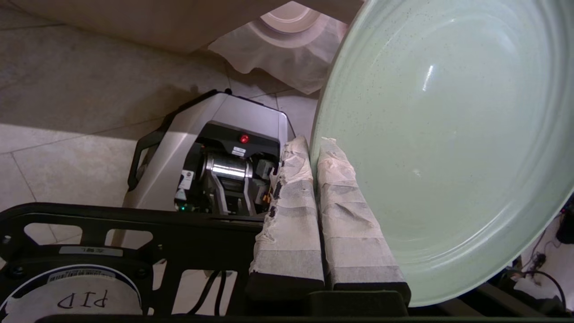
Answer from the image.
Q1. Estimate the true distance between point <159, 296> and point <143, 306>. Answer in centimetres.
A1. 2.1 cm

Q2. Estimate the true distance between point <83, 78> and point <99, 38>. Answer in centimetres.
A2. 13.3 cm

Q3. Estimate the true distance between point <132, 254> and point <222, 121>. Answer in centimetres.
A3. 66.3 cm

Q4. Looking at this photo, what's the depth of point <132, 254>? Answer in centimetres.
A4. 26.0 cm

